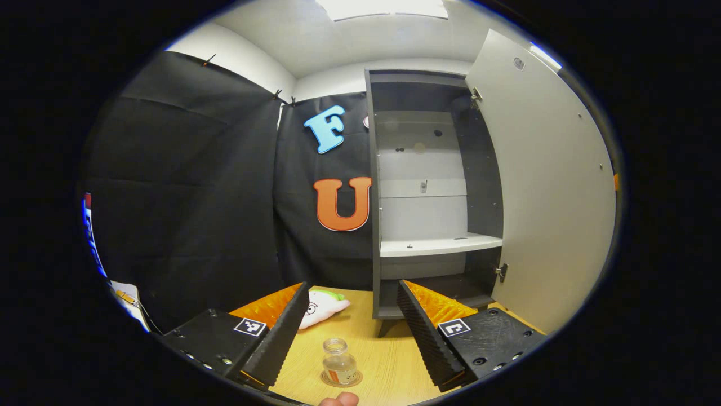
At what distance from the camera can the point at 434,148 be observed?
0.657 m

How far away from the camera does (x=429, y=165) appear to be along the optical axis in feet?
2.137

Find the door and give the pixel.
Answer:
[555, 192]

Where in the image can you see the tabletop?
[388,366]

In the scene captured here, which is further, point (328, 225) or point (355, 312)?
point (328, 225)

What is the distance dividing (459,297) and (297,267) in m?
0.828

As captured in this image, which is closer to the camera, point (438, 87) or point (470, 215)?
point (438, 87)

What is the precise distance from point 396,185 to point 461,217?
293 millimetres

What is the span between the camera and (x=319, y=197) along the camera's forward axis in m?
0.911

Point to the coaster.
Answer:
[356,379]

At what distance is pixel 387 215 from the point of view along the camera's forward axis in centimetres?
66.1

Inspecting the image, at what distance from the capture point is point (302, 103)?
1.041 meters

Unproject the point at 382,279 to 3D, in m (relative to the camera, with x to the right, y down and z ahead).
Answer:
(0.094, 0.330, 0.645)

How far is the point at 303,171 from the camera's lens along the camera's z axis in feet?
3.120

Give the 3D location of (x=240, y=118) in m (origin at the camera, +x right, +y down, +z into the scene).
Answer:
(-0.648, -0.539, 0.720)

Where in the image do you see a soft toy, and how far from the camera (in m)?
[321,307], 0.495 m

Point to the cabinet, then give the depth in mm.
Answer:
(431, 192), 639 mm

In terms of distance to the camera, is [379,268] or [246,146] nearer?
[379,268]

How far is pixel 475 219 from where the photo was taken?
545mm

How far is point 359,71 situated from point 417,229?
1804mm

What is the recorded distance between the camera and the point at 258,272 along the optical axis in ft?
2.599

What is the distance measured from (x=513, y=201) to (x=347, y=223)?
2.297 ft
